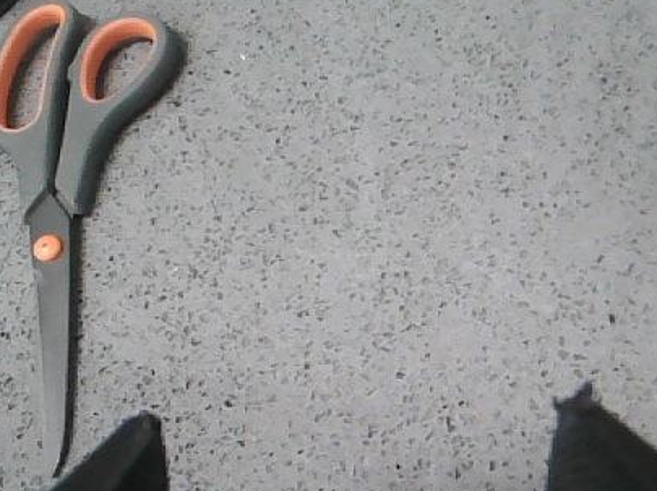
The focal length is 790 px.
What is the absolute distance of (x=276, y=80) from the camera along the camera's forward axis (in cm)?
31.8

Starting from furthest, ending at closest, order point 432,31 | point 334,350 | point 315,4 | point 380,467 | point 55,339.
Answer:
point 315,4
point 432,31
point 55,339
point 334,350
point 380,467

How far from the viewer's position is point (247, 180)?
0.973ft

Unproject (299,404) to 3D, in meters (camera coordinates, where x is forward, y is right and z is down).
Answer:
(0.249, -0.009, 0.050)

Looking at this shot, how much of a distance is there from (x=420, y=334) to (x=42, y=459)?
12.7cm

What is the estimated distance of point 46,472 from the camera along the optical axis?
10.07 inches

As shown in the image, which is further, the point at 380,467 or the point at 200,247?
the point at 200,247

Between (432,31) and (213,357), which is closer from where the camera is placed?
(213,357)

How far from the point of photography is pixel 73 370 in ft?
0.890

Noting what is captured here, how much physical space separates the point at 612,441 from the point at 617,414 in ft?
0.464

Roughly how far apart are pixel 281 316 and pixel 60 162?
0.110 m

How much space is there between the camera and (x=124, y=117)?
1.043ft

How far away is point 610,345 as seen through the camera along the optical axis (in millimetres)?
237

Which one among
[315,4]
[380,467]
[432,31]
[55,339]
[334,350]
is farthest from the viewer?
[315,4]

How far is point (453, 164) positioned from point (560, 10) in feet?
0.265

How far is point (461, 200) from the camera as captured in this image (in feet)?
0.897

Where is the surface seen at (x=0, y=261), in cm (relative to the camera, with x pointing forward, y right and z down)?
(30.1, -12.1, 0.6)

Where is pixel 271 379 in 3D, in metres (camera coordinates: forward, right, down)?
(0.255, -0.018, 0.043)

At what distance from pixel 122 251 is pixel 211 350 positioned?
2.21 inches

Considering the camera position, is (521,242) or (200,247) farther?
(200,247)

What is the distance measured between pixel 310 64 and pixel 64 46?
103 millimetres

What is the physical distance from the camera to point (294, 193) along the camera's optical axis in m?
0.289

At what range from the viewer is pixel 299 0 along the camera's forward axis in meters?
0.338
